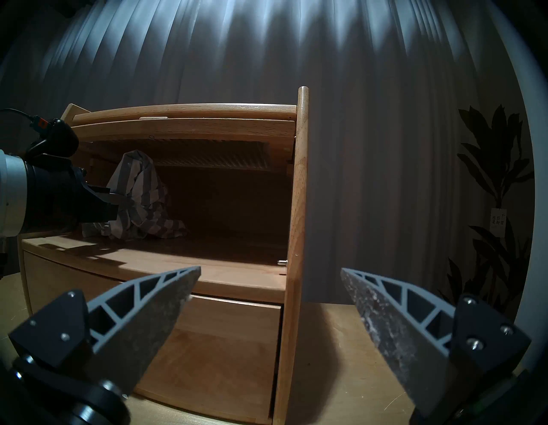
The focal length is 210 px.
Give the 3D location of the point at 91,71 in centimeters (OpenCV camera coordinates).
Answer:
(-129.1, -100.0, 116.2)

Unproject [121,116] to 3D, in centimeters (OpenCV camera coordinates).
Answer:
(-21.7, -13.7, 26.9)

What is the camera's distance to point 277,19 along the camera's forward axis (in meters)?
1.106

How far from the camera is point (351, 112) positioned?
1043 millimetres

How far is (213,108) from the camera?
0.262 m

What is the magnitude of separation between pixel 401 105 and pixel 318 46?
0.576 meters

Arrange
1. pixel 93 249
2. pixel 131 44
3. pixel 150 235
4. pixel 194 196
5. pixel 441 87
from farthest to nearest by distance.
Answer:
1. pixel 131 44
2. pixel 441 87
3. pixel 194 196
4. pixel 150 235
5. pixel 93 249

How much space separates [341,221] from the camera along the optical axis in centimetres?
103.7

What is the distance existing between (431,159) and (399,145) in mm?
193

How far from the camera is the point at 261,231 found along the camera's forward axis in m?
0.541

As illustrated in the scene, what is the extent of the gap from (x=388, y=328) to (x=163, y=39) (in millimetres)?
1710

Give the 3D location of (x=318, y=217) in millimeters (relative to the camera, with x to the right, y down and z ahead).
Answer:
(243, 33, 1049)

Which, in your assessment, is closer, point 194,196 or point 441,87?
point 194,196

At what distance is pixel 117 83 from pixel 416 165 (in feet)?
6.053

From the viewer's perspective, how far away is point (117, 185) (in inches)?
10.85

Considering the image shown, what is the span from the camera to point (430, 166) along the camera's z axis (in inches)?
39.25

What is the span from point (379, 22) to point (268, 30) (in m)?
0.696

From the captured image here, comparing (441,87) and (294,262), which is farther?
(441,87)

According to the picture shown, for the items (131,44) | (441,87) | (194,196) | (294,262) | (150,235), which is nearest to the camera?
(294,262)

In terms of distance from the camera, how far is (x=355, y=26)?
3.397ft

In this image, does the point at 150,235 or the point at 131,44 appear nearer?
the point at 150,235

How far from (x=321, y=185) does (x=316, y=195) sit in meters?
0.053

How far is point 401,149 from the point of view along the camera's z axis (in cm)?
101.5
